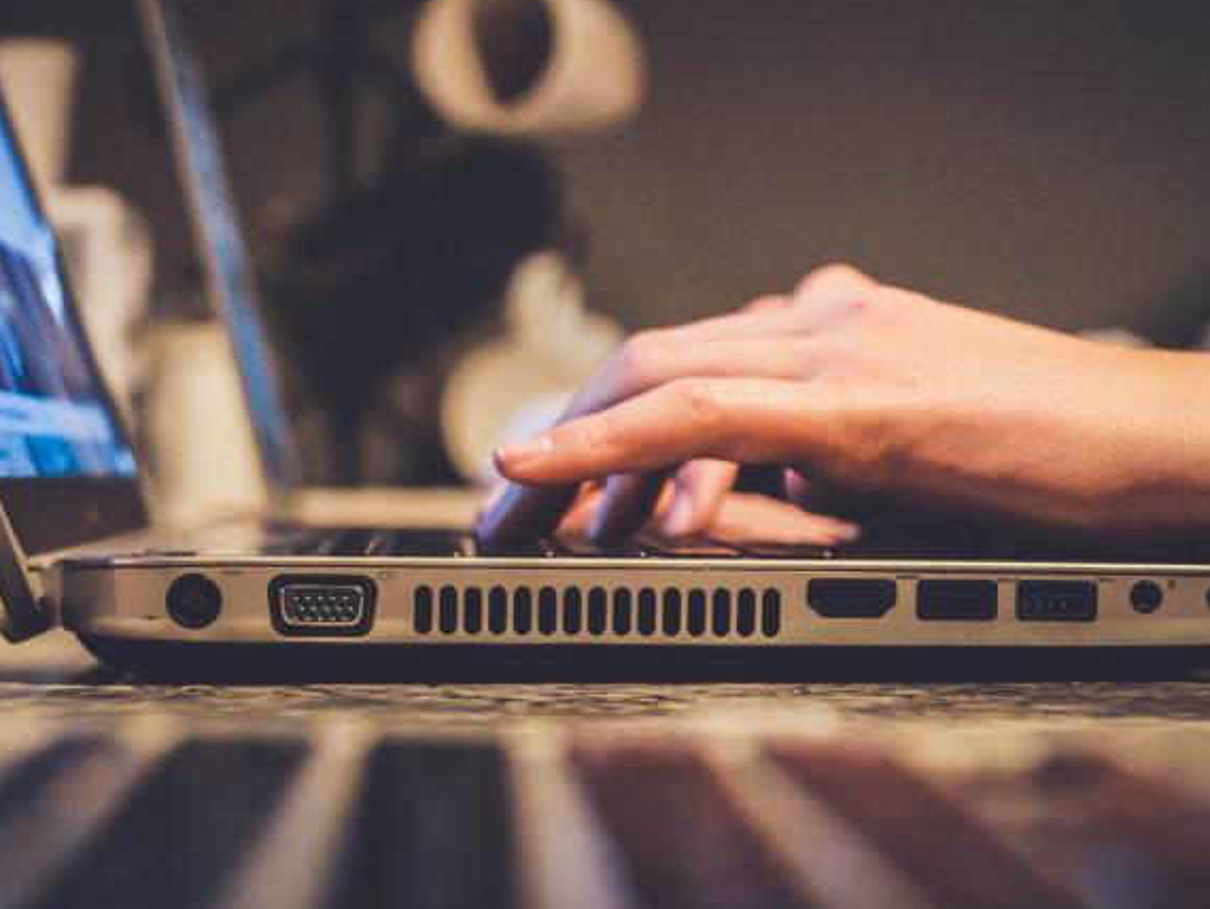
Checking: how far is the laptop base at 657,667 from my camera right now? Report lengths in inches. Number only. 12.7
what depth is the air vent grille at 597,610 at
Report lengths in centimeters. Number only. 31.4
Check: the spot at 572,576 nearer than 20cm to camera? No.
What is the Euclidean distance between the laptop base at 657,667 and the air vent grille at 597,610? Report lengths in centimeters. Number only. 1.6
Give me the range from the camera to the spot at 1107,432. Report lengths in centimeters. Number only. 35.2
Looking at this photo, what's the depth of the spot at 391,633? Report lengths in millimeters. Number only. 313
